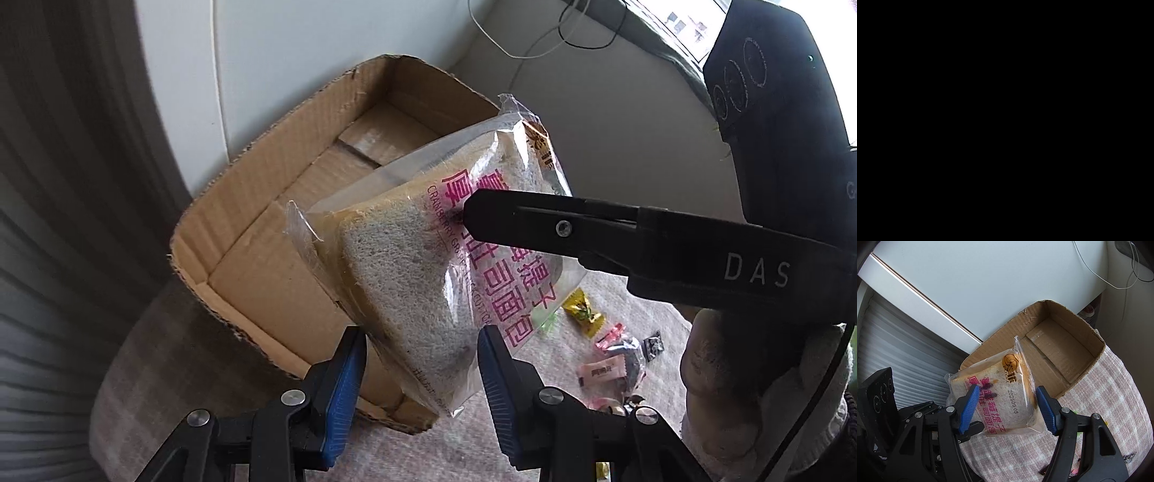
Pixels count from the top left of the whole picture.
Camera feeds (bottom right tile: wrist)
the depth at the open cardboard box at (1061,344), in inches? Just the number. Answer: 8.7
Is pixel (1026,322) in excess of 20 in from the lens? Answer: no
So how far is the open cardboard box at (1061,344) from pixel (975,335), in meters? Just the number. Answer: 0.187
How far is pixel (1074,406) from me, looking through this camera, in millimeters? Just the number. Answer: 172
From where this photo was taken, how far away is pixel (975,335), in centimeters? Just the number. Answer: 24.5
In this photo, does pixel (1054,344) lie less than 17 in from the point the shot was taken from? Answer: yes
